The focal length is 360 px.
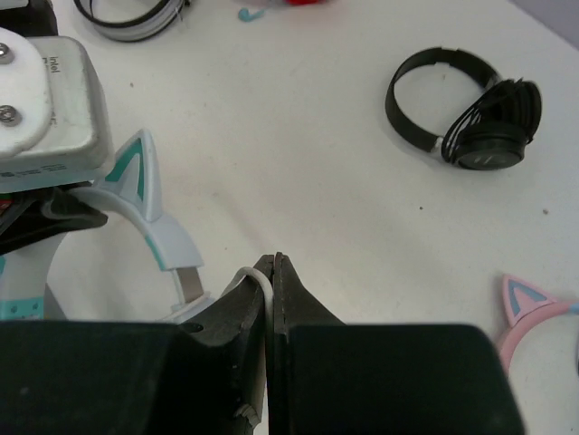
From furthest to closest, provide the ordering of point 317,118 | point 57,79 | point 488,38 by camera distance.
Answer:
point 488,38
point 317,118
point 57,79

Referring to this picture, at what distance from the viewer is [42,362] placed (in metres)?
0.031

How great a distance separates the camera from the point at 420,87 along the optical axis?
452 mm

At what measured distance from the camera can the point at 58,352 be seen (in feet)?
0.105

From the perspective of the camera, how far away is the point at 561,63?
1.509 ft

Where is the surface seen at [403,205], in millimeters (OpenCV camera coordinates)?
(129, -20, 403)

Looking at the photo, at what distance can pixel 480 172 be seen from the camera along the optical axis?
41.4cm

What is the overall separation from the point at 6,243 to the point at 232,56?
1.212ft

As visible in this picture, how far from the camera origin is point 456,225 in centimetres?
39.4

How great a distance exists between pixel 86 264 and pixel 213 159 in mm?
185

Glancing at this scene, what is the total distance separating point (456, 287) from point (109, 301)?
370 millimetres

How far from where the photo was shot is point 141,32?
47.0 cm

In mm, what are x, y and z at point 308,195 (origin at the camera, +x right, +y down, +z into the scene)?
(21, -32, 410)

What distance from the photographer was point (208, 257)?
1.275 feet

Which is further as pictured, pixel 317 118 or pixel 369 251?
pixel 317 118

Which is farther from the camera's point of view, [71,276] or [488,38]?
[488,38]

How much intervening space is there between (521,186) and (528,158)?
4.0 centimetres

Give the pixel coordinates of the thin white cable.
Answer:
(263, 282)
